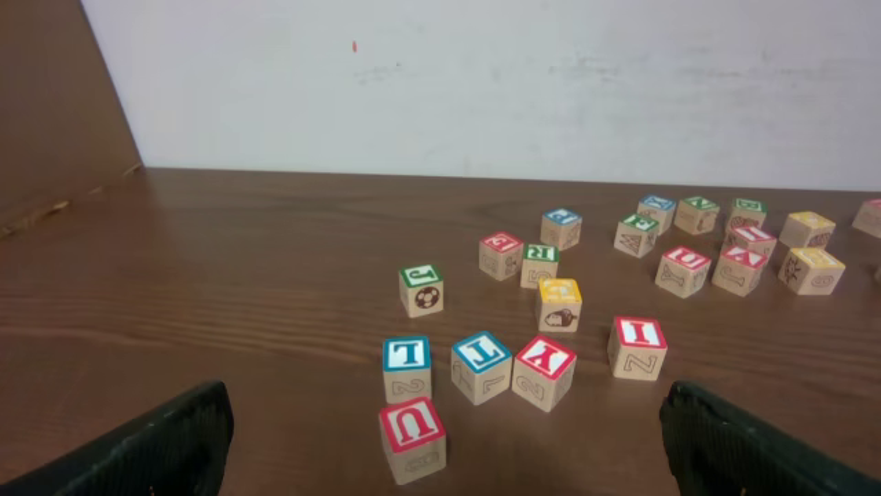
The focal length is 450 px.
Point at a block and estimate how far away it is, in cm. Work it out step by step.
Position in the image: (545, 358)
Opposite edges: (527, 400), (558, 344)
Span in pixels = √((558 − 527)² + (400 − 344)²) = 64 px
Real span ≈ 4.1 cm
Depth = focal length × real span ÷ span in pixels = 450 × 4.1 ÷ 64 = 28.8 cm
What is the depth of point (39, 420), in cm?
28.6
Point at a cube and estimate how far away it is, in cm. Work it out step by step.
Position in the image: (410, 427)
Opposite edges: (385, 449), (443, 428)
Span in pixels = √((443 − 385)² + (449 − 428)²) = 62 px
Real span ≈ 3.3 cm
Depth = focal length × real span ÷ span in pixels = 450 × 3.3 ÷ 62 = 24.0 cm
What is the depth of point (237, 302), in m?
0.389
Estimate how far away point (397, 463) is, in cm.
23.6
